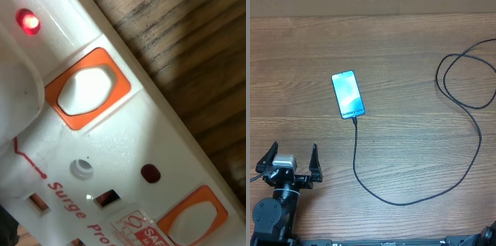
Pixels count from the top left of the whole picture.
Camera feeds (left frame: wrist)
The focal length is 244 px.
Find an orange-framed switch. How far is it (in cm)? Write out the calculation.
Position in the image: (87, 88)
Edges: (57, 112), (117, 66)
Span in pixels = √((117 − 57)² + (112 − 66)²) = 76 px
True span ≈ 2.2 cm
Distance from the camera = focal length × true span / span in pixels = 244 × 2.2 / 76 = 7.1 cm
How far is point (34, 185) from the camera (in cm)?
8.0
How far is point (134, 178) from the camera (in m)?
0.076
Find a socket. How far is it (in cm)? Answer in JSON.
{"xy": [131, 148], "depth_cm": 7.4}
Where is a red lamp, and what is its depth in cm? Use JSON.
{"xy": [29, 21], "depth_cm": 6.4}
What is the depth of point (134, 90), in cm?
7.2
